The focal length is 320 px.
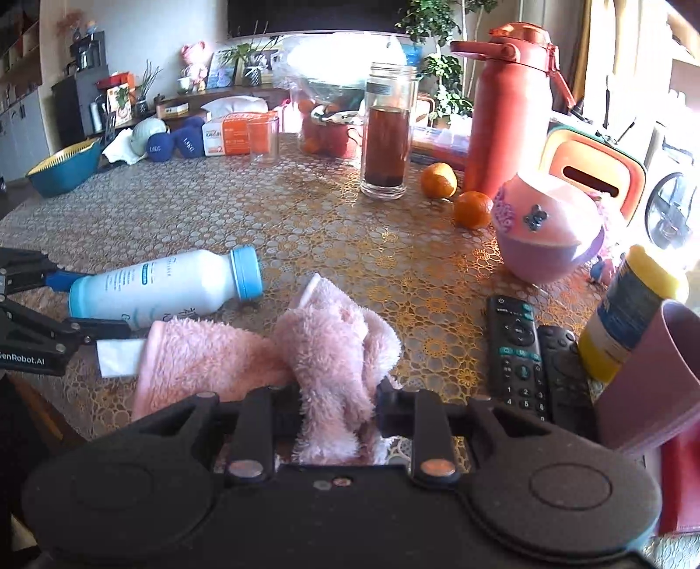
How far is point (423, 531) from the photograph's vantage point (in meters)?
0.041

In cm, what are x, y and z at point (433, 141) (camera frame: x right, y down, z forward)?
(15.7, -27.3, 50.9)

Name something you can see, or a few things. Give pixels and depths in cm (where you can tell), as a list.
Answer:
- yellow-capped jar [630, 311]
- pink Barbie bowl [547, 232]: 22.4 cm
- pink fluffy towel [333, 346]: 10.8 cm

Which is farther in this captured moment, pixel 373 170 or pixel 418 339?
pixel 373 170

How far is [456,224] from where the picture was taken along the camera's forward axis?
36.9 centimetres

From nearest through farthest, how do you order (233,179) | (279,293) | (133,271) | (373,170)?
(133,271) → (279,293) → (373,170) → (233,179)

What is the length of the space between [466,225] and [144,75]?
8.755ft

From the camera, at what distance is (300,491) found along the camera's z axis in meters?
0.051

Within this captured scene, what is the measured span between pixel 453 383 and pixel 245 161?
1.621 feet

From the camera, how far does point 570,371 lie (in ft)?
0.631

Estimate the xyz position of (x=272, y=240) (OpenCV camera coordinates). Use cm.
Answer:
(-7.3, -5.9, 32.7)

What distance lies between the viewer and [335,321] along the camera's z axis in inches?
4.52

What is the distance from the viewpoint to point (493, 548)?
3.6cm

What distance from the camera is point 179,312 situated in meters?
0.215

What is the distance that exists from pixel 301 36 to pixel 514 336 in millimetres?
516

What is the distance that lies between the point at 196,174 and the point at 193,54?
6.288ft

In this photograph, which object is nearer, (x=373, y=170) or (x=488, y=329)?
(x=488, y=329)

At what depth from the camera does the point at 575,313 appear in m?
0.262
